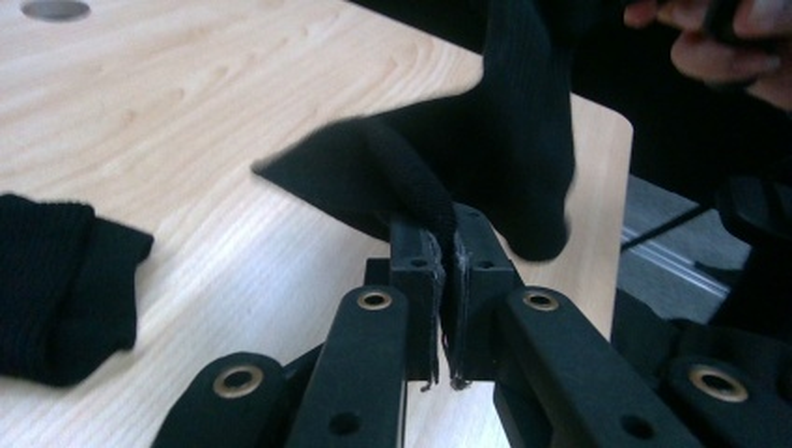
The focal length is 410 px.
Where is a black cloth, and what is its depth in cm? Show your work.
Pixel: (73, 254)
Edges: (54, 383), (78, 203)
Span in the image = √((78 - 54)² + (383 - 203)²) = 182 px
True span ≈ 8.3 cm
Depth = focal length · true span / span in the image = 410 · 8.3 / 182 = 18.7 cm
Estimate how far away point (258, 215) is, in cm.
24.9
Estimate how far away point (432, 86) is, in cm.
40.3
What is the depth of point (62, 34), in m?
0.338
